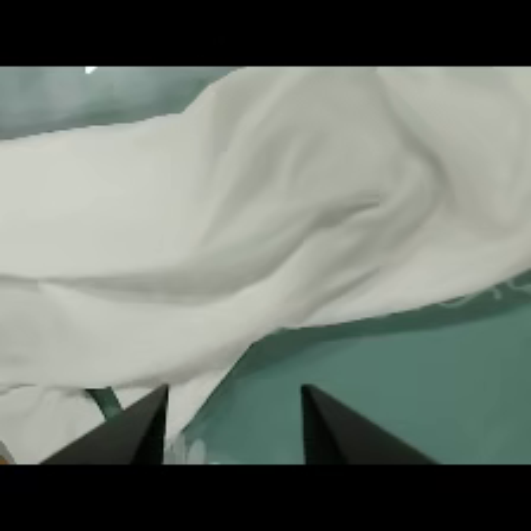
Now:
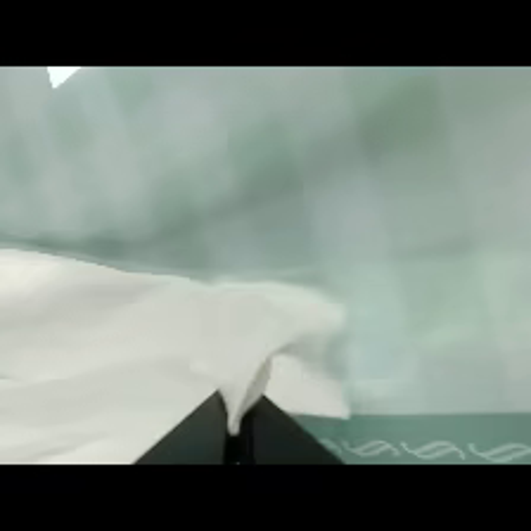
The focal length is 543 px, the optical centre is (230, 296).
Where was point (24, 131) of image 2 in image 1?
out of view
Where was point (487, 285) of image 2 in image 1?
out of view
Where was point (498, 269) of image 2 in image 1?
out of view
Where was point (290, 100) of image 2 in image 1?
out of view
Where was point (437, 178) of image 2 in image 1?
out of view
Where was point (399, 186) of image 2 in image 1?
out of view
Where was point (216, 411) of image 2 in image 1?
on the gripper
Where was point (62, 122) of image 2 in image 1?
out of view
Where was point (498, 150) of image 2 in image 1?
out of view
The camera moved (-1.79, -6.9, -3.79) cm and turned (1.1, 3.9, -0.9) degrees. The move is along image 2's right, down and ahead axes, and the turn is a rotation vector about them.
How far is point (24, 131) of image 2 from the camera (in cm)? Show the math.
In image 1: out of view, so can't triangulate
Depth by eye ≈ 42.1 cm
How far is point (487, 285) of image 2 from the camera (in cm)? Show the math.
In image 1: out of view, so can't triangulate
Depth by eye ≈ 24.3 cm
